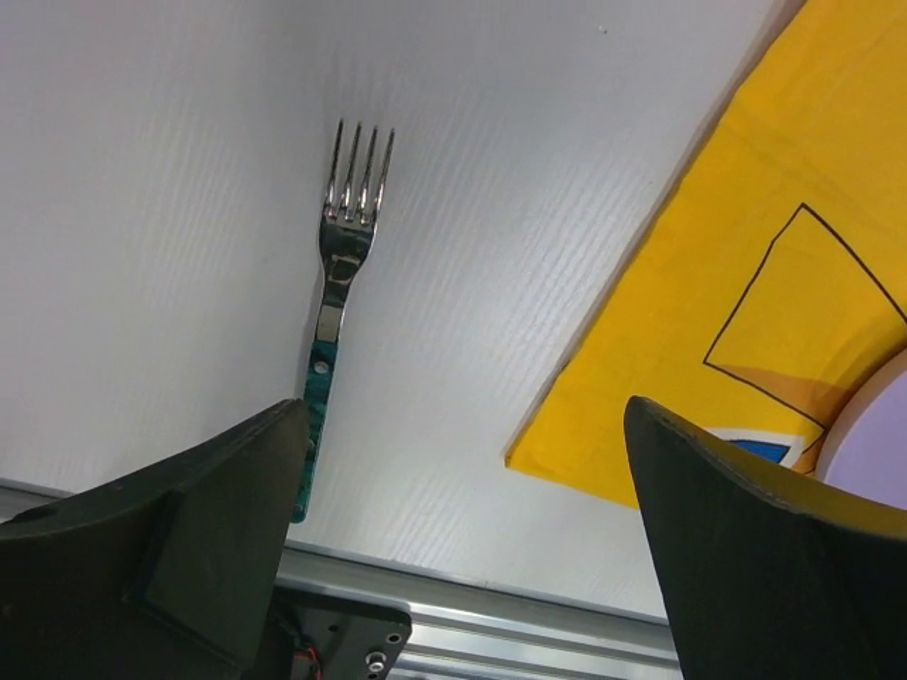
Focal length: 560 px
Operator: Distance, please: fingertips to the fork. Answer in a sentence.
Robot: The fingertips are 12.6 centimeters from the fork.
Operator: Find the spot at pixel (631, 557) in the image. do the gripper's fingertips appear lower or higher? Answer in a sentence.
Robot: In the image, the gripper's fingertips appear higher than the spot at pixel (631, 557).
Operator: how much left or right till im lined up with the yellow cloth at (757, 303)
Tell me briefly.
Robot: Something like 15.1 centimeters to the right.
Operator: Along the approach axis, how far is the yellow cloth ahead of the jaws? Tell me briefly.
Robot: 11.7 centimeters along the approach axis.
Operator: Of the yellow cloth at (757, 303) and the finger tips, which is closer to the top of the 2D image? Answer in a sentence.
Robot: The yellow cloth at (757, 303) is closer to the top edge than the finger tips.
